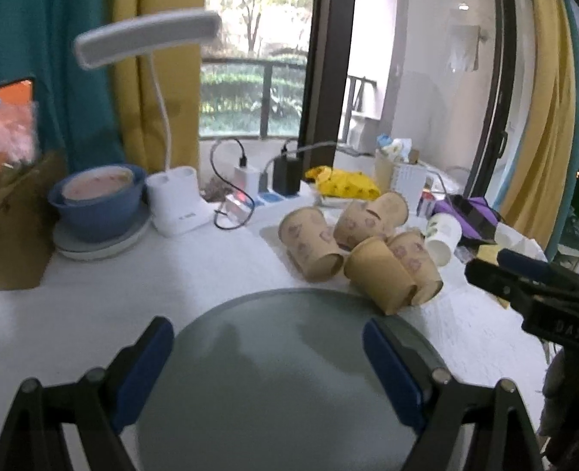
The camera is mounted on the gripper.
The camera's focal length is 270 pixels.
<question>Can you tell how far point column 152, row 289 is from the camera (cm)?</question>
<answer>Estimated at 28.5 centimeters.</answer>
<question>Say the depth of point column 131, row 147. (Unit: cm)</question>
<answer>It's about 36.6 centimeters away.</answer>
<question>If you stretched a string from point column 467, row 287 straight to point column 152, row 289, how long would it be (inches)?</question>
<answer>18.7 inches or so.</answer>
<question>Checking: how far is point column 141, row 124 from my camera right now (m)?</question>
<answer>Maybe 0.347 meters.</answer>
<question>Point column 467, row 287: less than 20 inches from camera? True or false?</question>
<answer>True</answer>
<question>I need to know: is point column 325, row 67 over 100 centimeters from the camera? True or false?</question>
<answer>False</answer>
